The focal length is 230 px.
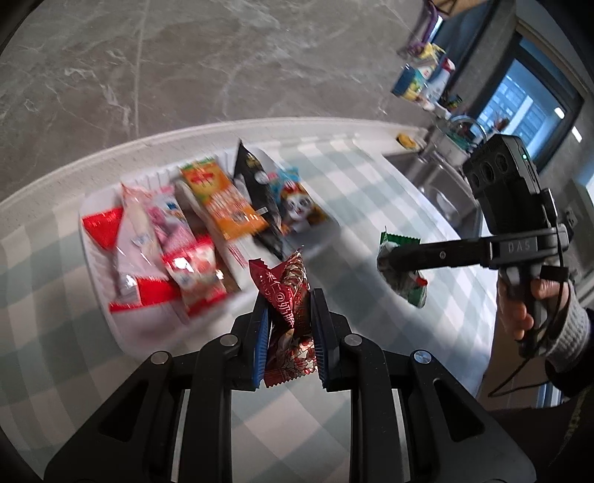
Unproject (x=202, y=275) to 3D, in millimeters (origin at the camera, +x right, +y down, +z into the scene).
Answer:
(-74, 30, 183)

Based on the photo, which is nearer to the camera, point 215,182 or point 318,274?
point 215,182

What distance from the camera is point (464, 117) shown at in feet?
2.145

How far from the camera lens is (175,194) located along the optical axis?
0.243m

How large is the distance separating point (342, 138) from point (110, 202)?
0.505 m

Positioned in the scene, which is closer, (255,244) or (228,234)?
(228,234)

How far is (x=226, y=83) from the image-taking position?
0.250 meters

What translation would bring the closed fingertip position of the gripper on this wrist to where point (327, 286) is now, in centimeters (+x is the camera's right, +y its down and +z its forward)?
(4.5, 2.2, 13.9)

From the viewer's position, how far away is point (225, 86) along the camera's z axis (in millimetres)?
253

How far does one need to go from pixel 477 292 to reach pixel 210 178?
56.3cm

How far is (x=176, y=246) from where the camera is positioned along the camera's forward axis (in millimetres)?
186

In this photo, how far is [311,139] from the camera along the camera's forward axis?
0.448m

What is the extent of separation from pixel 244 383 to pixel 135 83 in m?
0.289

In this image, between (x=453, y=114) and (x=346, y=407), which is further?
(x=453, y=114)

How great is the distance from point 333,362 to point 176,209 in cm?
21.4

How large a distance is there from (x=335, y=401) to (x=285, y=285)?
166 millimetres

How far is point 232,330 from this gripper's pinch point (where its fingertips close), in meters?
0.047

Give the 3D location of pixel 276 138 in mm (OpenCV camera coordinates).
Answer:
(-24, -181, 385)

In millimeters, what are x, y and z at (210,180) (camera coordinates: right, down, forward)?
(-87, -64, 233)

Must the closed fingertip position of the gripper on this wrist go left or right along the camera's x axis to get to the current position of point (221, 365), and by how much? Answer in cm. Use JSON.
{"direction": "left", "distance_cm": 2.3}

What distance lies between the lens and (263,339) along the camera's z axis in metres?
0.089

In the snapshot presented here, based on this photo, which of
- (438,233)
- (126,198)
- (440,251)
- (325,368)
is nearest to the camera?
(325,368)

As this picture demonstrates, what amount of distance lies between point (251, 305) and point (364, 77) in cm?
50.2

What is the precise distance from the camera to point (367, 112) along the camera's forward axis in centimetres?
52.5

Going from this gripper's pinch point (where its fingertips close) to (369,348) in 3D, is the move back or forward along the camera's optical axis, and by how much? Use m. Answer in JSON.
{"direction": "back", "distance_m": 0.057}

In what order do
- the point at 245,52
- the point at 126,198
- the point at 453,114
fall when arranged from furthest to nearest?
the point at 453,114 → the point at 245,52 → the point at 126,198

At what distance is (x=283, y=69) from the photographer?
28.2 centimetres
